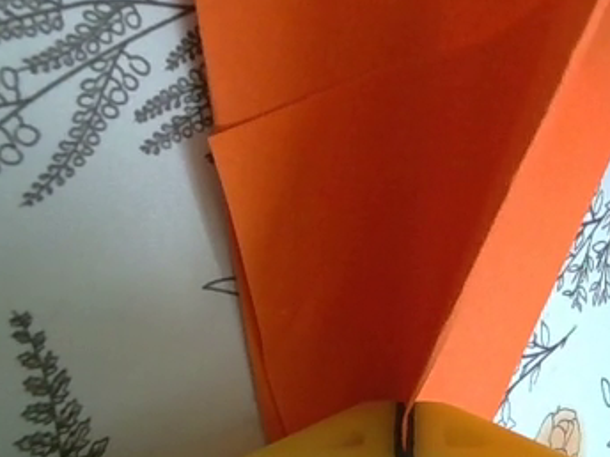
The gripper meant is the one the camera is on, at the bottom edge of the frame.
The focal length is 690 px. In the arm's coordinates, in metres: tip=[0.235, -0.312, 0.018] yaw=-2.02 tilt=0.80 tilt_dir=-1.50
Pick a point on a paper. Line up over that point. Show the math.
Paper: at (403, 77)
Where the gripper would land: (384, 426)
Offset right in the image ≈ 0.001 m
Offset up in the image ≈ 0.048 m
Image right, in the arm's axes = (cos(yaw), sin(yaw)) = (cos(-2.02), sin(-2.02)) = (-0.434, -0.901)
Image up, in the arm's axes = (-sin(yaw), cos(yaw)) = (0.901, -0.434)
Move = offset right * image right + offset up * image up = 0.001 * (-0.434, -0.901) + 0.048 * (0.901, -0.434) = (0.043, -0.022) m
Goal = tip + move = (0.235, -0.312) + (0.043, -0.022) = (0.278, -0.334) m
Distance to move = sqrt(0.043^2 + (-0.022)^2) = 0.048 m
Already lined up (within 0.02 m)? 0.048 >= 0.02, so no
